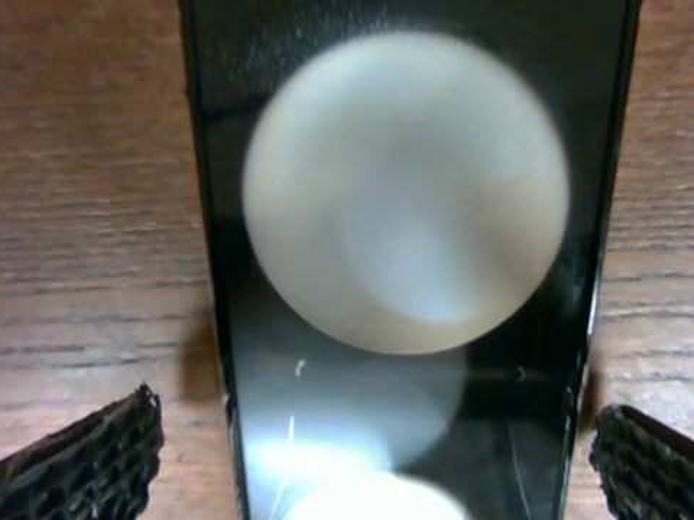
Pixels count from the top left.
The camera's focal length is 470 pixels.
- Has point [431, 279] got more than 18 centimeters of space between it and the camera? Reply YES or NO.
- NO
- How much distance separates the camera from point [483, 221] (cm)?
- Around 8.5 centimeters
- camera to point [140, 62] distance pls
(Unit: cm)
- Around 8.7 centimeters
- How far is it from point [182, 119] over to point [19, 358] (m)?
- Around 0.067 meters
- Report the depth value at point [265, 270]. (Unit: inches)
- Around 3.7 inches
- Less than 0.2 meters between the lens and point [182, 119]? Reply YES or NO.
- YES
